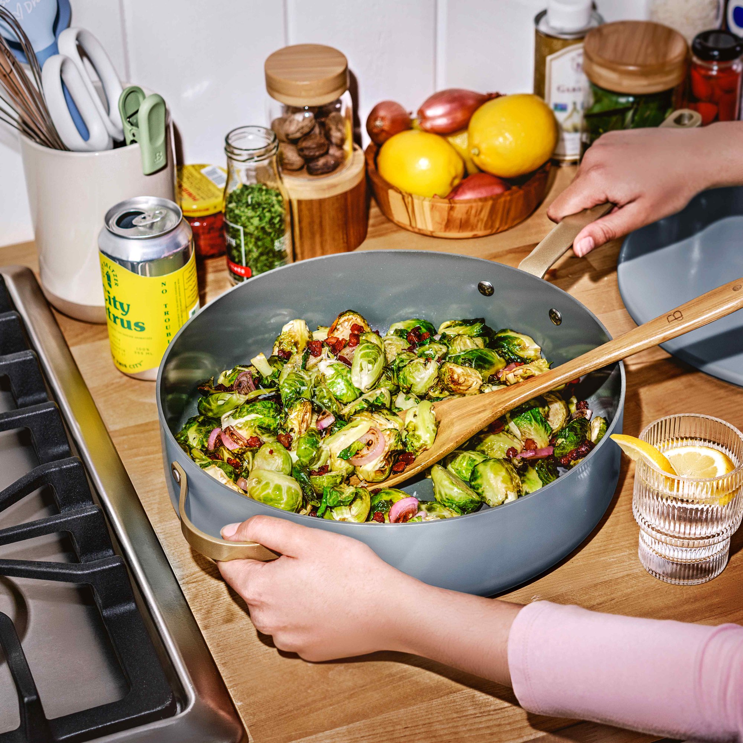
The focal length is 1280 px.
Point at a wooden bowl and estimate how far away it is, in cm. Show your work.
Position in the image: (458, 210)
Edge pixels: (376, 203), (535, 207)
Span in pixels = √((535 − 376)² + (207 − 203)²) = 159 px
Real span ≈ 12.6 cm
Depth = focal length × real span ÷ span in pixels = 1280 × 12.6 ÷ 159 = 101.4 cm
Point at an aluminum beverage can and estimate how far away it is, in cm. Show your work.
Position in the image: (145, 281)
Edge pixels: (142, 377), (148, 196)
Span in pixels = √((148 − 142)² + (377 − 196)²) = 181 px
Real span ≈ 12.1 cm
Depth = focal length × real span ÷ span in pixels = 1280 × 12.1 ÷ 181 = 85.6 cm
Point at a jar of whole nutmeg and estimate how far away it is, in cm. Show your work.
Position in the image: (310, 109)
Edge pixels: (301, 44), (318, 176)
Span in pixels = √((318 − 301)² + (176 − 44)²) = 133 px
Real span ≈ 10.0 cm
Depth = focal length × real span ÷ span in pixels = 1280 × 10.0 ÷ 133 = 96.2 cm
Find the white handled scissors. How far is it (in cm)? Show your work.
Position in the image: (83, 92)
Edge pixels: (68, 28), (95, 150)
Span in pixels = √((95 − 68)² + (150 − 28)²) = 125 px
Real span ≈ 8.6 cm
Depth = focal length × real span ÷ span in pixels = 1280 × 8.6 ÷ 125 = 88.1 cm
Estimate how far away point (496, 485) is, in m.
0.795
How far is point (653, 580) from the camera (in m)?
0.775
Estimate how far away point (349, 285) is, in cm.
90.0
